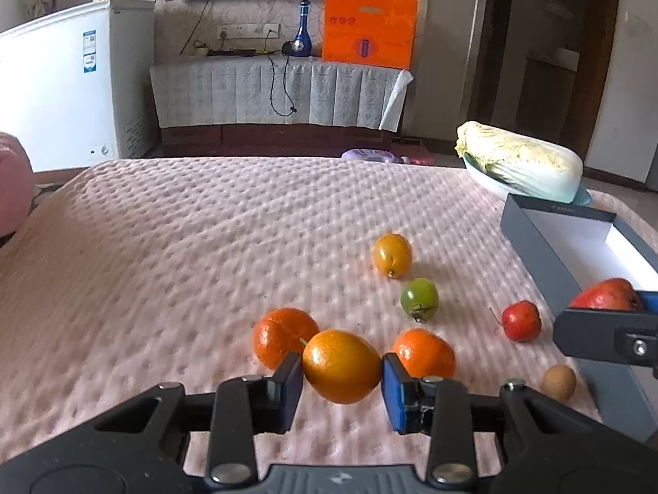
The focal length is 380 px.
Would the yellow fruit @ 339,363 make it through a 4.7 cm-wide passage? Yes.
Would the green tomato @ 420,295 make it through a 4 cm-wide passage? Yes.
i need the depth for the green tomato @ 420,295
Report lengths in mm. Around 260 mm.
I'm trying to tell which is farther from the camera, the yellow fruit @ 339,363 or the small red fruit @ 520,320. The small red fruit is further away.
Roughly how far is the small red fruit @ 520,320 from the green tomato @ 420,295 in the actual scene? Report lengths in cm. About 7.6 cm, straight-line.
